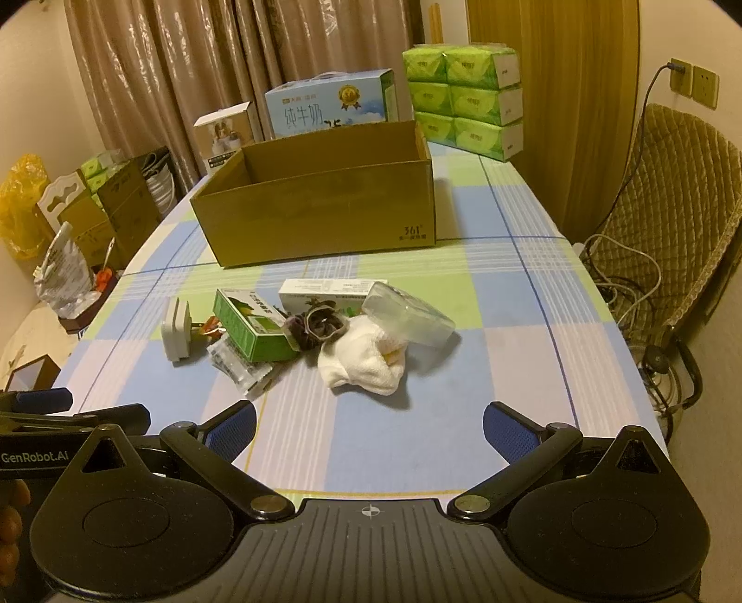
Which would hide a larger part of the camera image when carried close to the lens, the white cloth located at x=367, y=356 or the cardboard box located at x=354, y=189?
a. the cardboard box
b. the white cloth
a

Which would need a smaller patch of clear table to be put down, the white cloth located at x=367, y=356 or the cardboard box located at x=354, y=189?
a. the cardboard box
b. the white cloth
b

